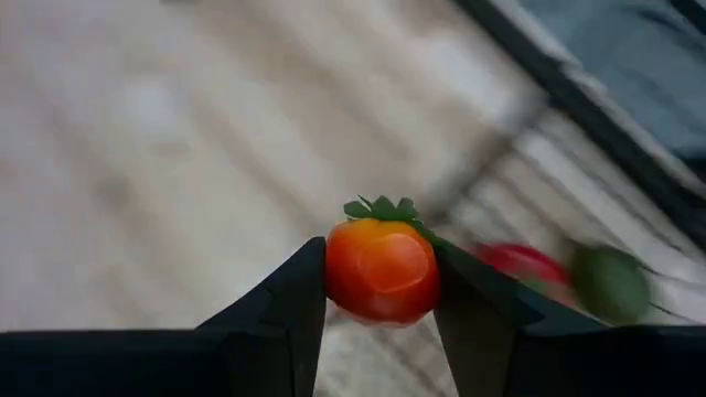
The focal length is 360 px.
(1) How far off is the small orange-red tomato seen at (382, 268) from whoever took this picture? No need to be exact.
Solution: 9 centimeters, roughly.
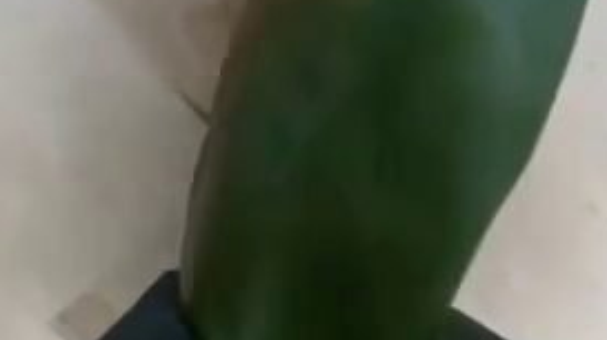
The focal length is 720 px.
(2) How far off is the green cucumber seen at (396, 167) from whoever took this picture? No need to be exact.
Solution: 7 centimeters, roughly.
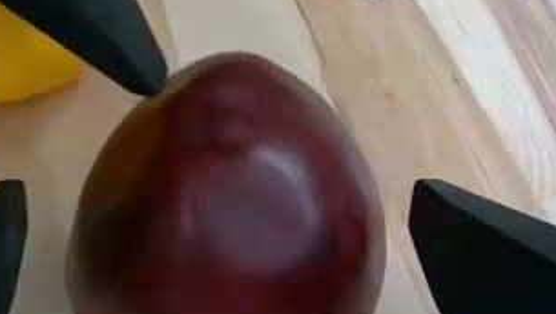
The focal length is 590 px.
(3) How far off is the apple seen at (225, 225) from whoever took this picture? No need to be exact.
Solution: 10 centimeters, roughly.
